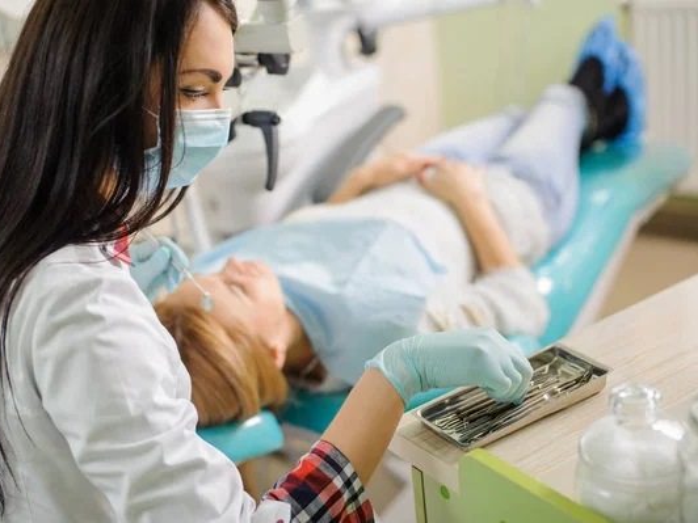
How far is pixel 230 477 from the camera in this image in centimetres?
90

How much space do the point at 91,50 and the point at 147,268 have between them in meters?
0.59

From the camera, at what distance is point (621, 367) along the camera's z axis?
42.4 inches

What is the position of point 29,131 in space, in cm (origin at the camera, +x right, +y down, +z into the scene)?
(-33, -13, 89)

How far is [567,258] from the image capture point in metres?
2.17

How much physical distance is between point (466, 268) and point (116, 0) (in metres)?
1.36

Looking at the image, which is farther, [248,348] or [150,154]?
[248,348]

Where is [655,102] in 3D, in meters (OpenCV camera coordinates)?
(1.13, -0.59, 3.26)

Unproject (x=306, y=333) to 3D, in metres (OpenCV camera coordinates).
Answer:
(-0.09, 0.15, 1.83)

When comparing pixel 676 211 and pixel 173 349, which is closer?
pixel 173 349

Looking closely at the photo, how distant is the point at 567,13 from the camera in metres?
3.38

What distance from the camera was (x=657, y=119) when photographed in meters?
3.27

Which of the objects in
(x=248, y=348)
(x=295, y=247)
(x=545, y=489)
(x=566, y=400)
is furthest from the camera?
(x=295, y=247)

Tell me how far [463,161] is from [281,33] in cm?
111

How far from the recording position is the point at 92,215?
2.93ft

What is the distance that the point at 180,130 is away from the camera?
0.97 m

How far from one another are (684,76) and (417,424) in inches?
101

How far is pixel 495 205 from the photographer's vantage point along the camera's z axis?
2.21 m

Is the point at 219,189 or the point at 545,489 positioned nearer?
the point at 545,489

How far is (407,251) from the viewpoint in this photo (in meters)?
1.89

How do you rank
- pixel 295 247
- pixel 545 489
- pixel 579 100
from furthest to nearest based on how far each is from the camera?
pixel 579 100 → pixel 295 247 → pixel 545 489

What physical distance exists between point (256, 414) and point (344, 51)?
1220 mm

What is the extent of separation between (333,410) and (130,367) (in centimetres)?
91
